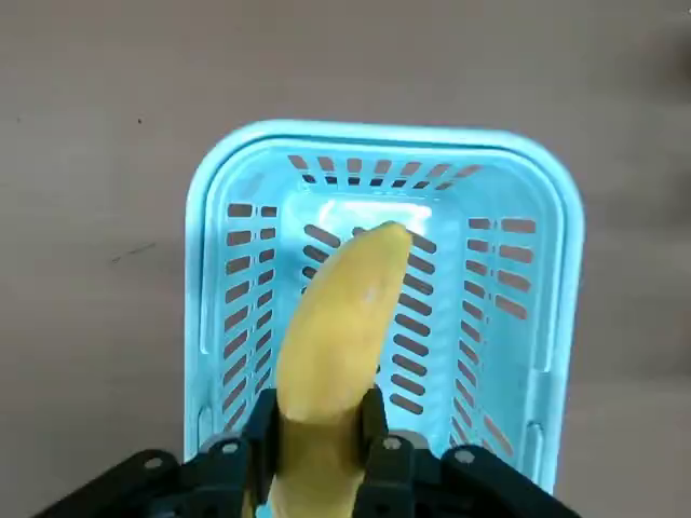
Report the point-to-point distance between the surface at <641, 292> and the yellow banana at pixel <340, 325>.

33.6 cm

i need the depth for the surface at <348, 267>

15.2 cm

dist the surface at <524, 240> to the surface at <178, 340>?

29.4 cm

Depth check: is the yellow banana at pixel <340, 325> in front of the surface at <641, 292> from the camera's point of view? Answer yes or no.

yes

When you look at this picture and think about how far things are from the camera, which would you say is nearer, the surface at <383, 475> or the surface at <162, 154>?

the surface at <383, 475>

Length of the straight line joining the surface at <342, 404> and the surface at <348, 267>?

4.7 cm

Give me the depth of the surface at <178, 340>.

36.8 cm

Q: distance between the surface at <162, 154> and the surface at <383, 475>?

33.5 cm

